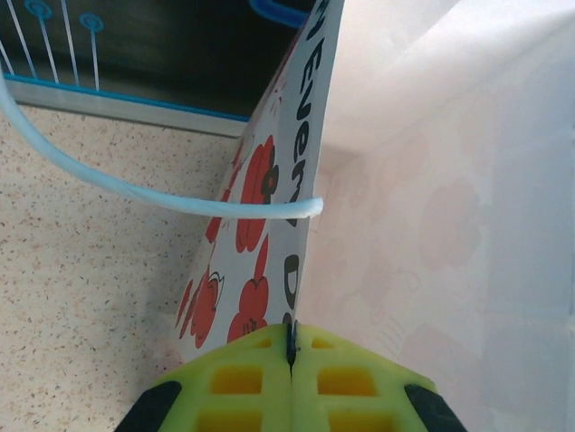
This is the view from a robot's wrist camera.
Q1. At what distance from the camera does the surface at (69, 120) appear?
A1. 34.2 centimeters

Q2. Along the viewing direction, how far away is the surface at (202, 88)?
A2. 38.5 centimeters

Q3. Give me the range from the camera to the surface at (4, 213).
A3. 30.2 centimeters

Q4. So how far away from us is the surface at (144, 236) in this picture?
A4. 34.5 centimeters

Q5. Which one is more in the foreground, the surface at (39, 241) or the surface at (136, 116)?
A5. The surface at (39, 241)

